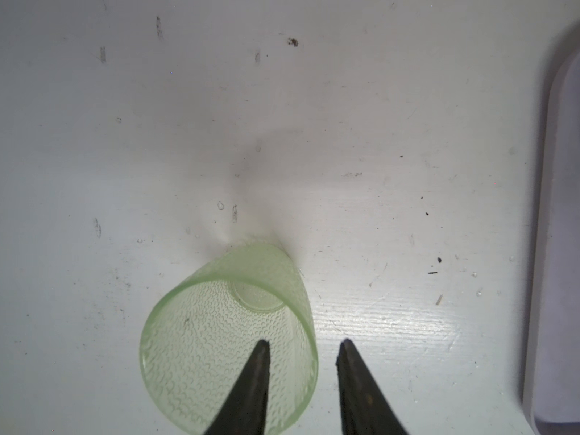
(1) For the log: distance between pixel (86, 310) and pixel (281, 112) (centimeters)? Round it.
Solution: 20
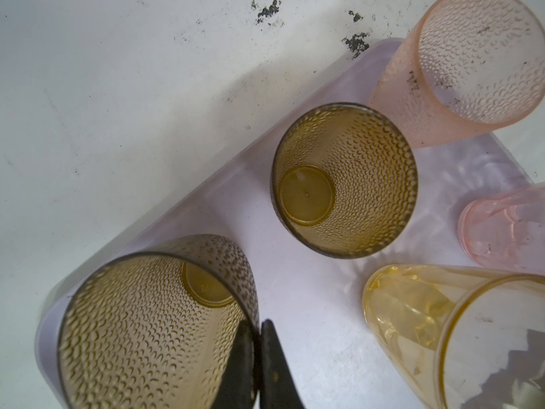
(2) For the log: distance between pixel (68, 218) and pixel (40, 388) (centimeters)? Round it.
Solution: 12
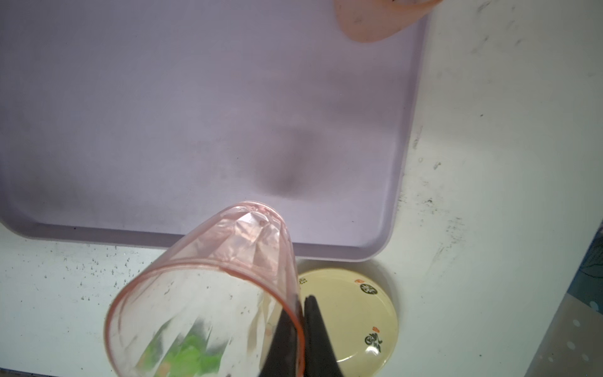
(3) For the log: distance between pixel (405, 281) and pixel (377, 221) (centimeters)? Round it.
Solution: 8
